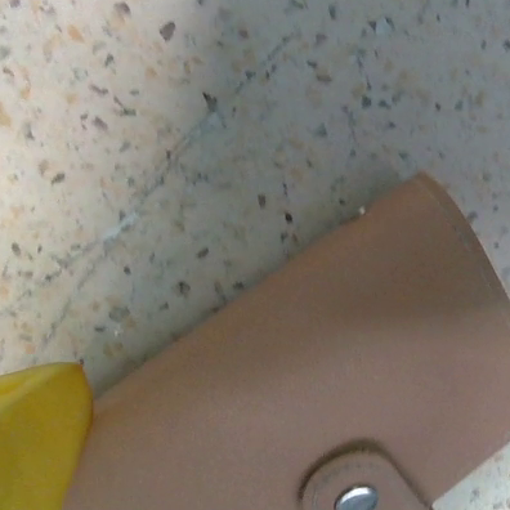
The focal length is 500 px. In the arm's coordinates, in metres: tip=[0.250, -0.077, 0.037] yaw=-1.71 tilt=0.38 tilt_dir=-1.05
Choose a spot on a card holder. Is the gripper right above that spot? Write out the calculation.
Card holder: pixel (330, 365)
Going straight down, the gripper lands at: (326, 374)
Offset right in the image ~ 0.001 m
Offset up in the image ~ 0.001 m
Image right, in the arm's axes = (cos(yaw), sin(yaw)) = (cos(-1.71), sin(-1.71)) = (-0.139, -0.990)
Image up, in the arm's axes = (-sin(yaw), cos(yaw)) = (0.990, -0.139)
Move = offset right * image right + offset up * image up = 0.001 * (-0.139, -0.990) + 0.001 * (0.990, -0.139) = (0.001, -0.001) m
Target = tip + move = (0.250, -0.077) + (0.001, -0.001) = (0.251, -0.078) m
Distance to move = sqrt(0.001**2 + (-0.001)**2) = 0.001 m
Lined up (within 0.02 m)? 0.001 < 0.02, so yes
